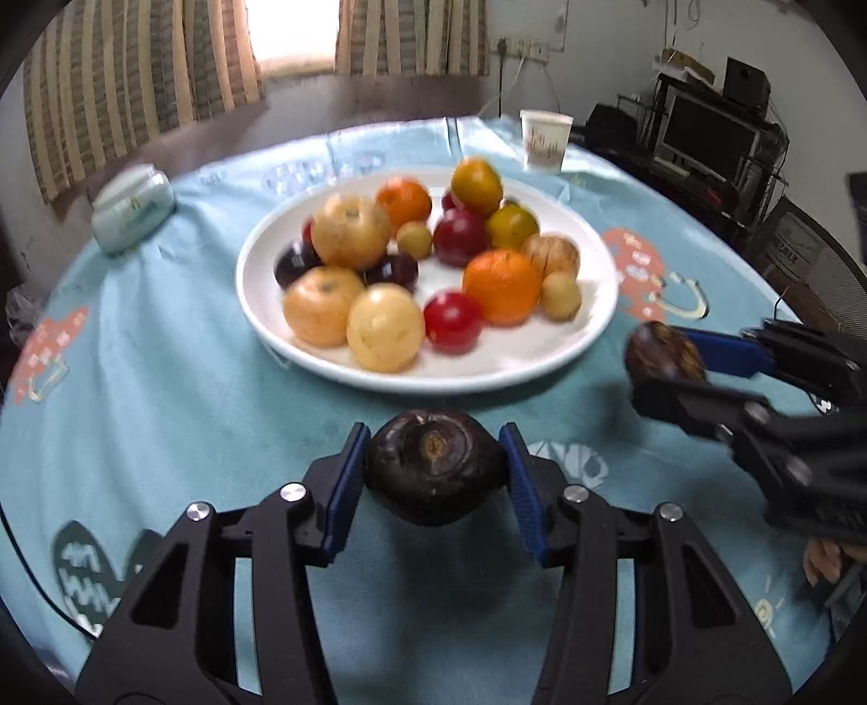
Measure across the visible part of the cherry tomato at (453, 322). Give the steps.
True span ≈ 3.1 cm
Endpoints: (453, 291), (453, 353)
Span in pixels = 353 - 291 = 62 px
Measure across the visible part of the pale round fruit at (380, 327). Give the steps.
True span ≈ 3.6 cm
Endpoints: (347, 323), (425, 333)
Span in pixels = sqrt((425 - 347)^2 + (333 - 323)^2) = 79 px
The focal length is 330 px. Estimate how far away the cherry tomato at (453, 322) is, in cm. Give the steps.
Distance from the camera = focal length * true span / span in pixels = 330 * 3.1 / 62 = 16.5 cm
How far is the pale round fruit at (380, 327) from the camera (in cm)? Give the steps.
Distance from the camera = focal length * true span / span in pixels = 330 * 3.6 / 79 = 15.0 cm
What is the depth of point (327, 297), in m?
0.161
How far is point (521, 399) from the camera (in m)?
0.167
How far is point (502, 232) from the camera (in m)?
0.223
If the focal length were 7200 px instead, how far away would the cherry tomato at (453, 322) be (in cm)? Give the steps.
Distance from the camera = focal length * true span / span in pixels = 7200 * 3.1 / 62 = 360.0 cm
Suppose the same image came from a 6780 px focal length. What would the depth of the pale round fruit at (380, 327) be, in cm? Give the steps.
Distance from the camera = focal length * true span / span in pixels = 6780 * 3.6 / 79 = 309.0 cm
